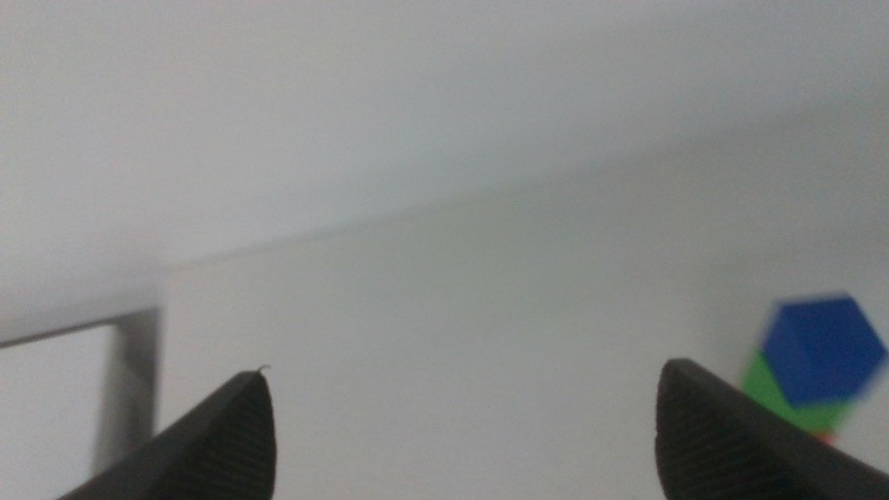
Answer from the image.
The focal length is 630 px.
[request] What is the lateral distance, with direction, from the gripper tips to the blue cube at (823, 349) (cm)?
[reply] Estimate: 24.1 centimeters right.
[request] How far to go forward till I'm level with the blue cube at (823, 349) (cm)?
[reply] Something like 25.8 centimeters.
